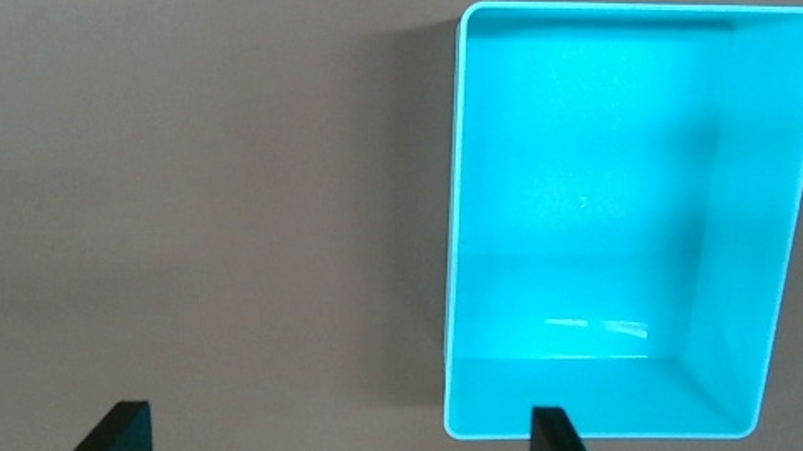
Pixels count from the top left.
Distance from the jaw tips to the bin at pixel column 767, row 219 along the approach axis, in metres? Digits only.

0.307

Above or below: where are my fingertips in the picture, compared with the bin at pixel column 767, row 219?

below

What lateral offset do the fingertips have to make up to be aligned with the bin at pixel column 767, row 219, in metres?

0.291 to the right

